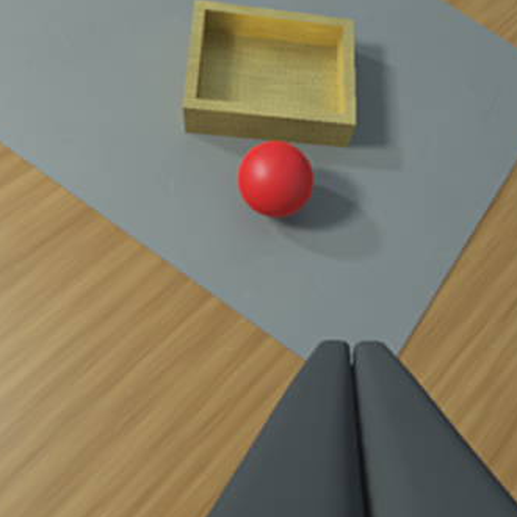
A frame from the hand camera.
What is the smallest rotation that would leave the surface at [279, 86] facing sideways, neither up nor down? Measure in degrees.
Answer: 90
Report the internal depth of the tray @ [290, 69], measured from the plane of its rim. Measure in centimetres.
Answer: 1.7
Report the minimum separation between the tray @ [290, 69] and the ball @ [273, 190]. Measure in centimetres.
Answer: 1.7
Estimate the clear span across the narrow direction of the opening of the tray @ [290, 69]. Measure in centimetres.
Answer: 6.3
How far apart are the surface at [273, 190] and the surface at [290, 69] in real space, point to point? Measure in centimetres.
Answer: 10.3
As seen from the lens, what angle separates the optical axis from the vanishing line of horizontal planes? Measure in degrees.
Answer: 69
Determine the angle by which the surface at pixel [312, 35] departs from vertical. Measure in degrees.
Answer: 1
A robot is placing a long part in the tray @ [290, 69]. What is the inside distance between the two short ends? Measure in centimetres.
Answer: 8.2
